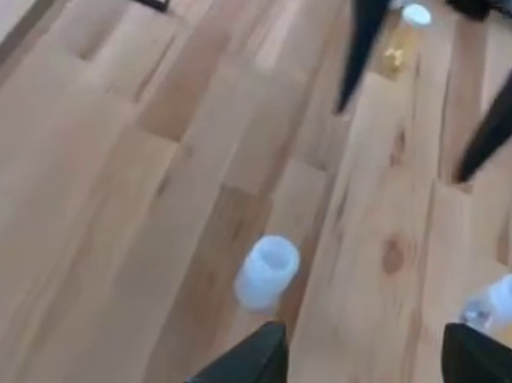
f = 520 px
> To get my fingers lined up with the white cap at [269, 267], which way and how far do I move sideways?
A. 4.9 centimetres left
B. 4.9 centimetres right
A
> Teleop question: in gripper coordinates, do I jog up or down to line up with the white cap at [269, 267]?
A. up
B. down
B
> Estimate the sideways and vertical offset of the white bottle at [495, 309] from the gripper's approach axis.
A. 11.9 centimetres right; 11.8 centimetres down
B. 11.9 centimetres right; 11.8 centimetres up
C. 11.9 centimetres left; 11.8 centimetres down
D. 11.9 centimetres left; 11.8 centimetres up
A
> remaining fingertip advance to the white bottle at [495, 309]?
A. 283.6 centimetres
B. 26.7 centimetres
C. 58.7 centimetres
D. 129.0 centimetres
B
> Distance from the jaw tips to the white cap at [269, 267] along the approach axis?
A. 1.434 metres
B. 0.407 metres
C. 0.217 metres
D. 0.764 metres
C
